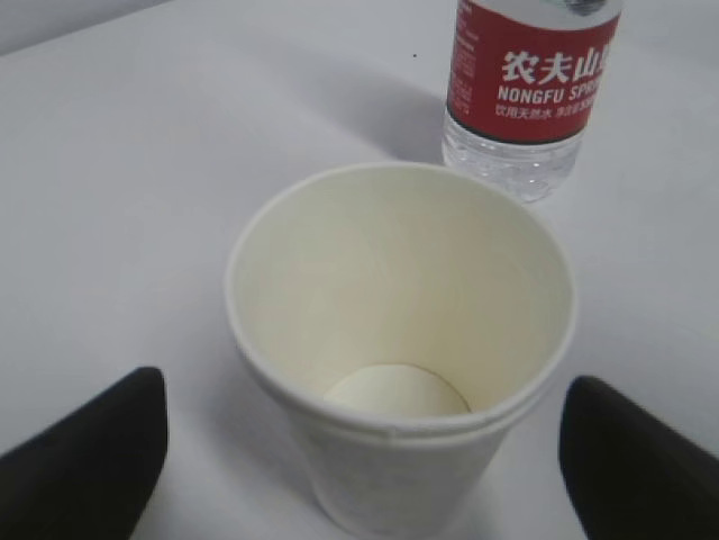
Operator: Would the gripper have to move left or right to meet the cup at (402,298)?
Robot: right
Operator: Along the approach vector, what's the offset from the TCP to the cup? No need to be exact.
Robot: 2 in
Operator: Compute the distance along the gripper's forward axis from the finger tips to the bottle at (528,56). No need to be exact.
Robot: 5 in
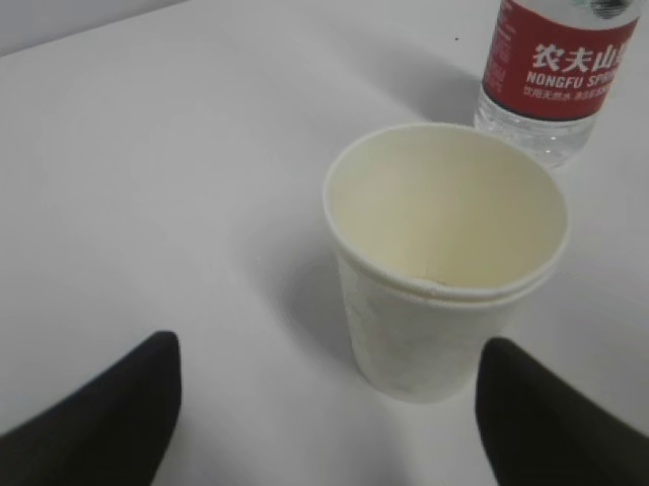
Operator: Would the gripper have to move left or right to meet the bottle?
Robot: right
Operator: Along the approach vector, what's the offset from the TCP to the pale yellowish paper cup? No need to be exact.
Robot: 3 in
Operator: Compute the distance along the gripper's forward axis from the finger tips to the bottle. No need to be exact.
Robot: 6 in
